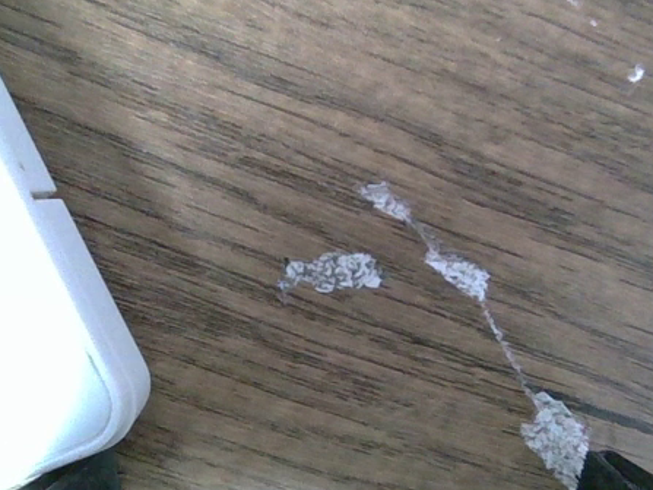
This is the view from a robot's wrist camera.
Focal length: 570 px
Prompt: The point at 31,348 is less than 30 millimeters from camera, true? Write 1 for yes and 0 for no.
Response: 0

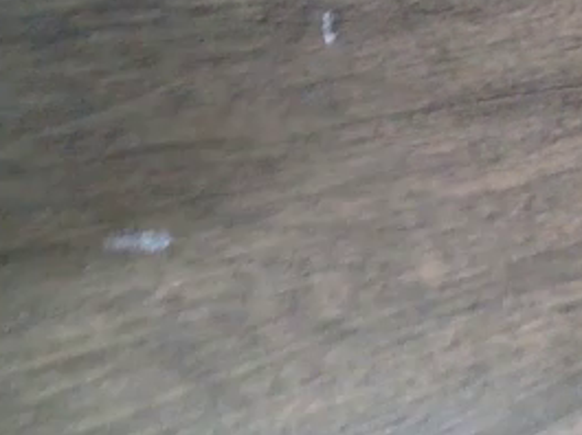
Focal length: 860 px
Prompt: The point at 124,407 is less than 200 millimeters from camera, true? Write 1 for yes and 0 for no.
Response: 1

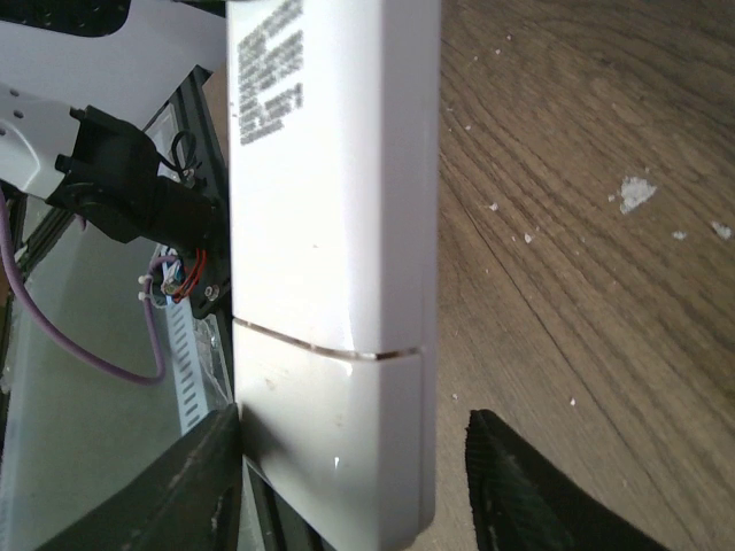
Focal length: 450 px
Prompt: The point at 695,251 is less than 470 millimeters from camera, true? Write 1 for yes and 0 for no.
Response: 1

